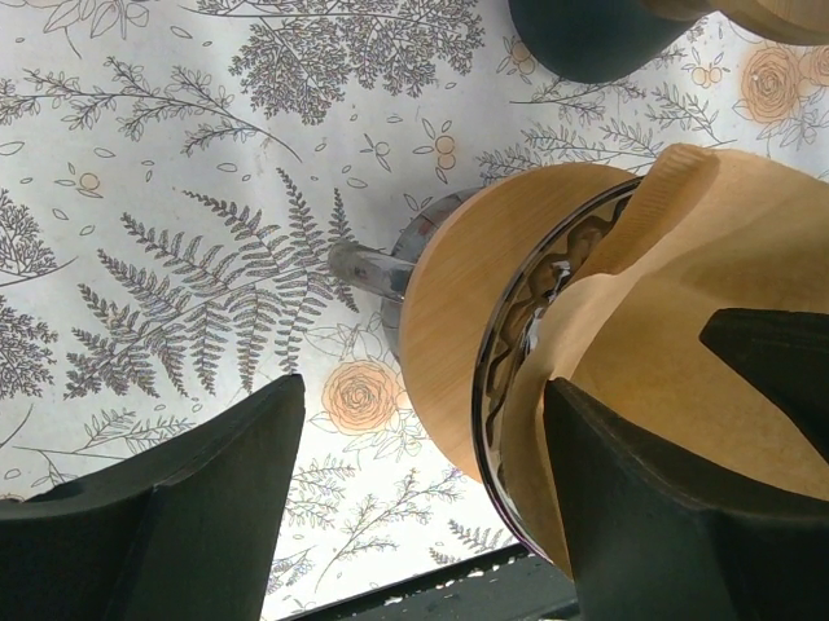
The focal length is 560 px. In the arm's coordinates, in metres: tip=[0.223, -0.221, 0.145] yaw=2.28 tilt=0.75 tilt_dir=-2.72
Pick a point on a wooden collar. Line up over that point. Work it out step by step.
Wooden collar: at (457, 325)
Going straight down, the gripper lands at: (398, 356)
Gap right in the picture ≈ 0.018 m
Gap up in the picture ≈ 0.011 m
Picture right, in the arm's axes = (cos(yaw), sin(yaw)) = (cos(2.28), sin(2.28)) = (-0.651, 0.759)
Picture up, in the arm's axes = (-sin(yaw), cos(yaw)) = (-0.759, -0.651)
Move = gap right * picture right + gap up * picture up = 0.018 * (-0.651, 0.759) + 0.011 * (-0.759, -0.651) = (-0.020, 0.007) m
Goal = tip + move = (0.223, -0.221) + (-0.020, 0.007) = (0.203, -0.214) m
Distance to move = sqrt((-0.020)^2 + 0.007^2) = 0.021 m
Lined up already (within 0.02 m)? 0.021 >= 0.02, so no
